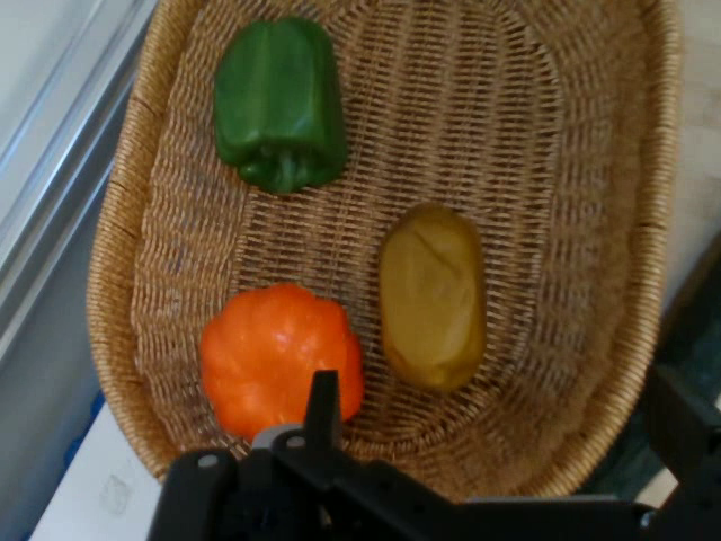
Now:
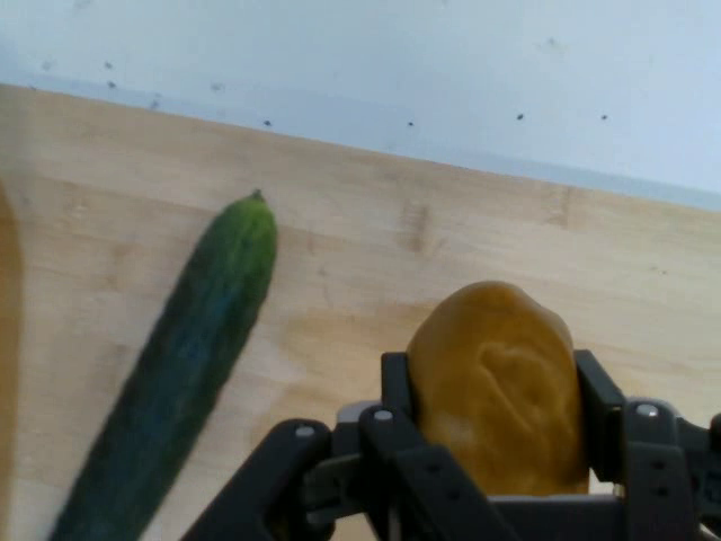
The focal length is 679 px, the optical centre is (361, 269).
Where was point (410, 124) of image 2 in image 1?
out of view
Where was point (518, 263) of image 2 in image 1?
out of view
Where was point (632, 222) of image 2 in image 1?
out of view
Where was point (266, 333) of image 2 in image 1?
out of view
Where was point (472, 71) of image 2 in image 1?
out of view
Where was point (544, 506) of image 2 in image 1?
on the gripper
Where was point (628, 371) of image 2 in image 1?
out of view
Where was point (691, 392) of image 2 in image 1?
out of view
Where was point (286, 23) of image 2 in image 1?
out of view
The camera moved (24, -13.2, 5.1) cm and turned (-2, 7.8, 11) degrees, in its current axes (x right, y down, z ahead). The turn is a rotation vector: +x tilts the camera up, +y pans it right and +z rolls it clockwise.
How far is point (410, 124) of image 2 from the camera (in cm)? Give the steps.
Same point in image 1: out of view, so can't triangulate
Estimated depth ~ 35.3 cm
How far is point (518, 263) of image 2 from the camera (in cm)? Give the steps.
Same point in image 1: out of view, so can't triangulate
Estimated depth ~ 31.6 cm
